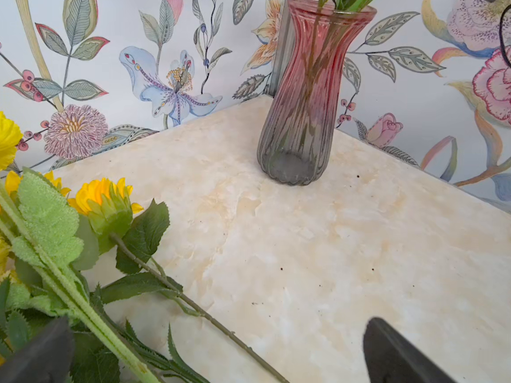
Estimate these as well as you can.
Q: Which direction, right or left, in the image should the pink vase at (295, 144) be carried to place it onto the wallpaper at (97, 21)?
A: left
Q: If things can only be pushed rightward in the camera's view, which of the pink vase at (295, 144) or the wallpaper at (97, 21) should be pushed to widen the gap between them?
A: the pink vase
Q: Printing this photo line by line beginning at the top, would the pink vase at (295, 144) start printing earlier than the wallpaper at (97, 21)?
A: no
